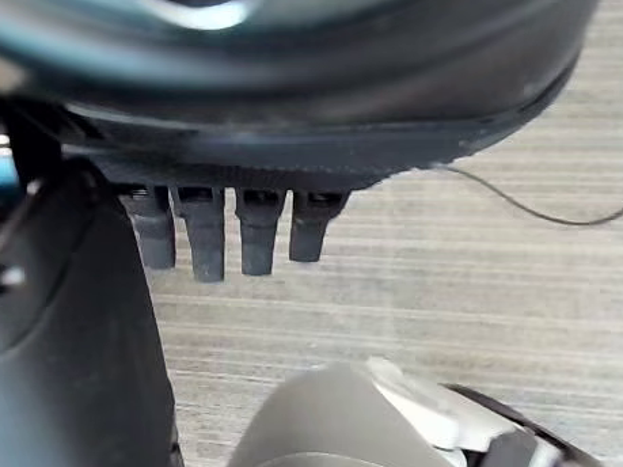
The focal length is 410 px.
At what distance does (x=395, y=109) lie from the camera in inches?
2.25

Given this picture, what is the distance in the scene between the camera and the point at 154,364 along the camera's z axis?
2.97 inches

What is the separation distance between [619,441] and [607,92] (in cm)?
52.2

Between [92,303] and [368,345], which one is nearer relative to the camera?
[92,303]

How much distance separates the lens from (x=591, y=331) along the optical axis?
62.3cm

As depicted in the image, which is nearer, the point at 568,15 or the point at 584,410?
the point at 568,15

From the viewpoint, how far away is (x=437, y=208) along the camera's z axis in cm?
67.3

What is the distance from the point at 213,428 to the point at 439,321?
0.363m

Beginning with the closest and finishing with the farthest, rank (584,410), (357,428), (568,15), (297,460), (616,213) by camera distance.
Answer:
1. (568,15)
2. (297,460)
3. (357,428)
4. (584,410)
5. (616,213)

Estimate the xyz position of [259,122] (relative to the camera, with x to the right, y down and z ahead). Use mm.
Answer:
(-7, -15, 56)

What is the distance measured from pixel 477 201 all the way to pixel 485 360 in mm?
234

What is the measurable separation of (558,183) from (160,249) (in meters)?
0.695

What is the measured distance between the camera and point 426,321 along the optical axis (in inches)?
24.78

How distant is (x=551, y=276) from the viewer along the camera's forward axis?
643mm

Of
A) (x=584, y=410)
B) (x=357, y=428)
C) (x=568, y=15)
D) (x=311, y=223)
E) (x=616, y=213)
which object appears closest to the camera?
(x=568, y=15)

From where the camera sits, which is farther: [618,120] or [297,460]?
[618,120]

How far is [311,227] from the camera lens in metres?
0.150

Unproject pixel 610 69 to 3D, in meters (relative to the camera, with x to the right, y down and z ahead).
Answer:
(0.492, -0.274, 0.734)

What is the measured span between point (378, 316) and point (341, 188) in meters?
0.551

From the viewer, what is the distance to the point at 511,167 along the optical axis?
688mm

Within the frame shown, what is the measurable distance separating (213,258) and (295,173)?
0.072 meters

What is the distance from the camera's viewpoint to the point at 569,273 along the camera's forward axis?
0.644m

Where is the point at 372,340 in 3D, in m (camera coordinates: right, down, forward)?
(0.087, 0.155, 0.624)
